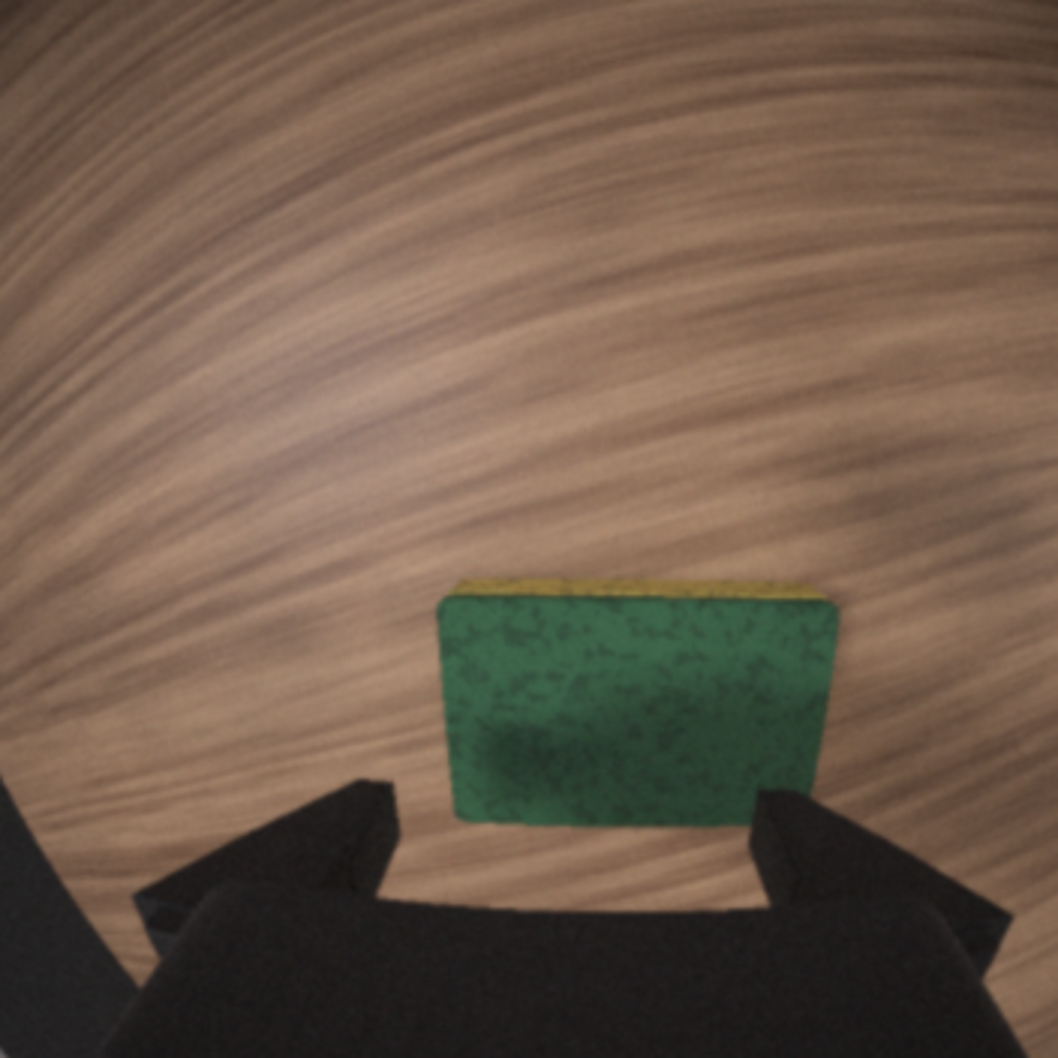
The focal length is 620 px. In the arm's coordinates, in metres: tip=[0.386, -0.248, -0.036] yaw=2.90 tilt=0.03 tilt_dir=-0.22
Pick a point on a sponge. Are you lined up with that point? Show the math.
Sponge: at (632, 698)
Where the gripper would land: (581, 736)
Gap right in the image ≈ 0.013 m
Gap up in the image ≈ 0.011 m
Image right, in the arm's axes = (cos(yaw), sin(yaw)) = (cos(2.90), sin(2.90)) = (-0.971, 0.239)
Image up, in the arm's axes = (-sin(yaw), cos(yaw)) = (-0.239, -0.971)
Move = gap right × image right + gap up × image up = 0.013 × (-0.971, 0.239) + 0.011 × (-0.239, -0.971) = (-0.015, -0.008) m
New position = tip + move = (0.386, -0.248) + (-0.015, -0.008) = (0.371, -0.256) m
Length of the move = √((-0.015)² + (-0.008)²) = 0.017 m
Lined up (within 0.02 m)? 0.017 < 0.02, so yes
